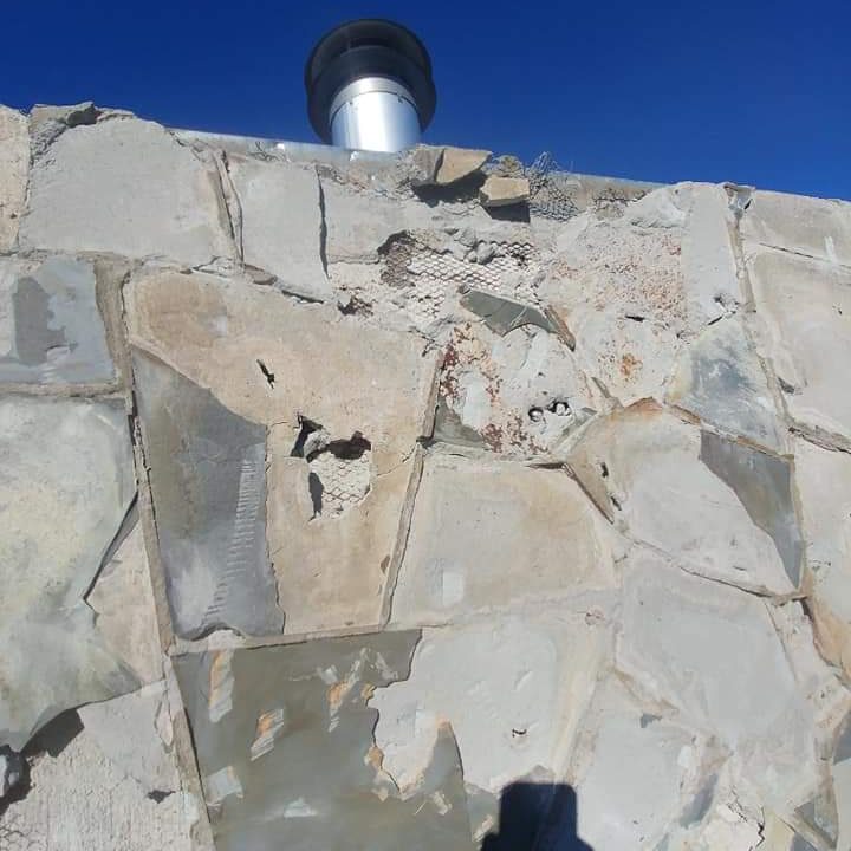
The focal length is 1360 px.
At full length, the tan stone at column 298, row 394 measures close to 0.4m.
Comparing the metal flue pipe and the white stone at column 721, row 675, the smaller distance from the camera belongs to the white stone.
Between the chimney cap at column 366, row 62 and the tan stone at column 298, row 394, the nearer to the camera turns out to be the tan stone.
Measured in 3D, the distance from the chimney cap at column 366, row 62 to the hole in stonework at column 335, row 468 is 1.3m.
